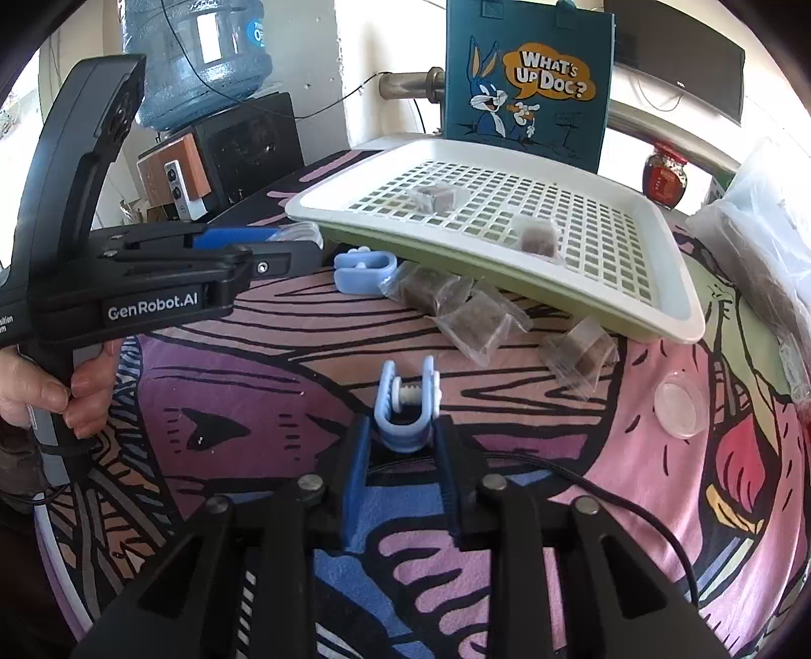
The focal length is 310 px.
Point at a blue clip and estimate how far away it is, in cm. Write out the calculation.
Location: (361, 268)
Opposite edges: (335, 270), (394, 270)
Span in the image = 394 - 335 = 59 px
Physical span ~ 3.6 cm
Distance = focal length * physical span / span in the image = 310 * 3.6 / 59 = 18.9 cm
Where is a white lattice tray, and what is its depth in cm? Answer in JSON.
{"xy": [623, 270], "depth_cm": 19.0}
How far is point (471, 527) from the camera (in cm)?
6.5
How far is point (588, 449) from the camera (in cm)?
12.0
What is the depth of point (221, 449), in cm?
12.8
